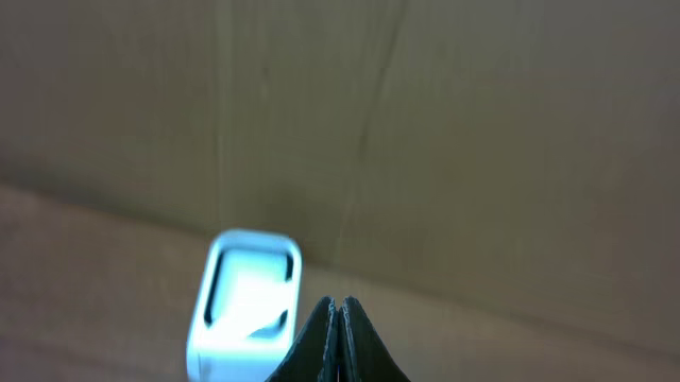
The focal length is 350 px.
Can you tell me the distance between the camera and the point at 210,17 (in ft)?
0.923

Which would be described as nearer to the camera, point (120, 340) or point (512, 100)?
point (512, 100)

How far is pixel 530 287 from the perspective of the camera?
0.412 m

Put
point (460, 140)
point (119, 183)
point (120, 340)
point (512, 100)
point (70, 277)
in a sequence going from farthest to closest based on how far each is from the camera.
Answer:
point (119, 183) → point (70, 277) → point (120, 340) → point (460, 140) → point (512, 100)

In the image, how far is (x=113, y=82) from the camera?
1.101 feet

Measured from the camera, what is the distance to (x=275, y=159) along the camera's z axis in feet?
1.179

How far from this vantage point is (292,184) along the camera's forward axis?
1.229ft

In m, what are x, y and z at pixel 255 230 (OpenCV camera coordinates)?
(-0.101, 0.052, 0.428)

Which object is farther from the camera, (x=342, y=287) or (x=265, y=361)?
(x=342, y=287)

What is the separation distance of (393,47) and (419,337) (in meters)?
0.312

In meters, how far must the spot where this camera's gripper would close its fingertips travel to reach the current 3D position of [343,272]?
0.357

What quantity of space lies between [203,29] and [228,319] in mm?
252

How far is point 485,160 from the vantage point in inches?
12.59

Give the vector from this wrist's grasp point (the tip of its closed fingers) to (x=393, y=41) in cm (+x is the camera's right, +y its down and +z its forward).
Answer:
(4.5, -15.1, 17.5)

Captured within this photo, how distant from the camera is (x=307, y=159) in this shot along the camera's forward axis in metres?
0.353

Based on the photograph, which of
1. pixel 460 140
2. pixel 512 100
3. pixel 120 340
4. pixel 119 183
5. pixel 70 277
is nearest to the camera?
pixel 512 100

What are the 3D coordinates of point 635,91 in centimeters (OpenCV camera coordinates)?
(23.0, -7.5, 26.2)

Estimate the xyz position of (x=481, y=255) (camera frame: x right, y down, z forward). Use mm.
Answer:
(166, 76, 393)

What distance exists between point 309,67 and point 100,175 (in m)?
0.305

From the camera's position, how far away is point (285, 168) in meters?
0.364

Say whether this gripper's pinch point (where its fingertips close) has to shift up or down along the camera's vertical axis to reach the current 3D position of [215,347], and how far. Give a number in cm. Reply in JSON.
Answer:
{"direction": "down", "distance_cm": 10.0}

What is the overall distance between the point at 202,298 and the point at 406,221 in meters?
0.220

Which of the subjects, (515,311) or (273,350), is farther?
(515,311)

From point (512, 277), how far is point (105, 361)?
440 mm

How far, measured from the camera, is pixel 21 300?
0.351 meters

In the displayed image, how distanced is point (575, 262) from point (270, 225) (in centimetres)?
34.9

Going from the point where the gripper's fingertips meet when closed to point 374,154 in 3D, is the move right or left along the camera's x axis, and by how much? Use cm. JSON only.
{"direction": "right", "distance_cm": 3.7}
